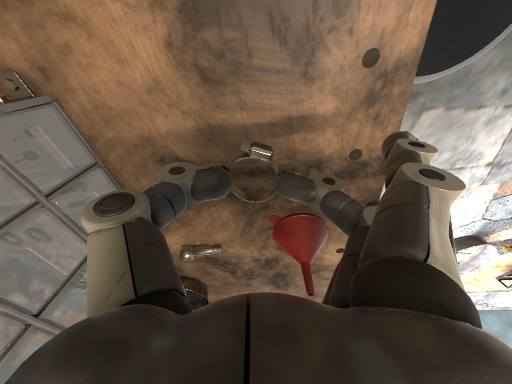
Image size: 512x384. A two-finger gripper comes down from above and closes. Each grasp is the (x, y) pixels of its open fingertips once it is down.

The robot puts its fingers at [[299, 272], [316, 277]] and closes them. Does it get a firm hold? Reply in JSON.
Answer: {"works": true}

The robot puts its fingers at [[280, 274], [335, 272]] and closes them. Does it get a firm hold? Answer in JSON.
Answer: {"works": true}

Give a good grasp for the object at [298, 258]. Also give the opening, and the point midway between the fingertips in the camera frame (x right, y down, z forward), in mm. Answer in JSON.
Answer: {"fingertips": [[293, 275], [320, 270]], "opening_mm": 46, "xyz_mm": [84, 134, 311]}

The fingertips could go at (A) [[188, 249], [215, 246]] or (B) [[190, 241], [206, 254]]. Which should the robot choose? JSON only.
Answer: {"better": "B", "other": "too_narrow"}

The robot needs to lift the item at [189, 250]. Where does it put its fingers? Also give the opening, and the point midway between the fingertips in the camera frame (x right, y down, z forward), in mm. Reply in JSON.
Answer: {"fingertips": [[196, 238], [207, 256]], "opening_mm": 66, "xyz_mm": [-124, 129, 429]}

